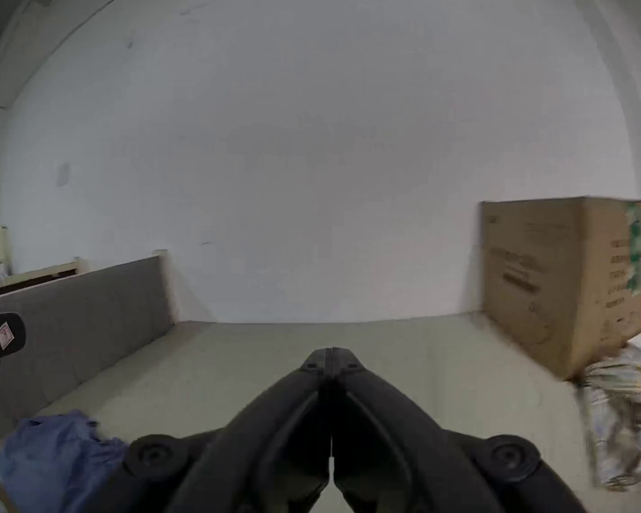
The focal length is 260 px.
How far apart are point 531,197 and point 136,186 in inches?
79.74

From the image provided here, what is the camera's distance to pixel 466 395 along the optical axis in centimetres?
52.1

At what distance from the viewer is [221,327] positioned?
1.133 meters

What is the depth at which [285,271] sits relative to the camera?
1.117 meters

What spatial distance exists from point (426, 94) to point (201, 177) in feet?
3.609

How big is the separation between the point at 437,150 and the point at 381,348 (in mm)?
835

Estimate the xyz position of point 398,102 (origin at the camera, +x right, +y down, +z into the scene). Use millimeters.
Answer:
(334, -662, 938)

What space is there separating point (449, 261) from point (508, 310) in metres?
0.342

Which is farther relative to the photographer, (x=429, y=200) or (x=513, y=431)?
(x=429, y=200)

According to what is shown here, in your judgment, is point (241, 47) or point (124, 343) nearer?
point (124, 343)

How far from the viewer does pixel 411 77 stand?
0.907 m

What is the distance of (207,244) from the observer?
114.1 cm

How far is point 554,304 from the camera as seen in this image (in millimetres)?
510

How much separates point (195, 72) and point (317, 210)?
1.001 m

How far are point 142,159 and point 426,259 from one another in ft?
4.998

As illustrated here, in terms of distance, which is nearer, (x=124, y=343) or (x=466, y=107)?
(x=124, y=343)

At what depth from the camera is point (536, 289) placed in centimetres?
60.2

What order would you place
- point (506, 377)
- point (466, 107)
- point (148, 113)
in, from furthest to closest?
point (148, 113), point (466, 107), point (506, 377)

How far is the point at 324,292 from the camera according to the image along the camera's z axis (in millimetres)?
1110

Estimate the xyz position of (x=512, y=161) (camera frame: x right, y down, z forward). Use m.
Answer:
(0.882, -0.431, 0.905)

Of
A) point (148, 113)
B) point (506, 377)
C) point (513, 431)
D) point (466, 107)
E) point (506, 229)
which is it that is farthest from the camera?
point (148, 113)

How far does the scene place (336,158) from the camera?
1014 mm

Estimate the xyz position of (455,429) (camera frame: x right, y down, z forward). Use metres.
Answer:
(0.285, 0.379, 0.421)
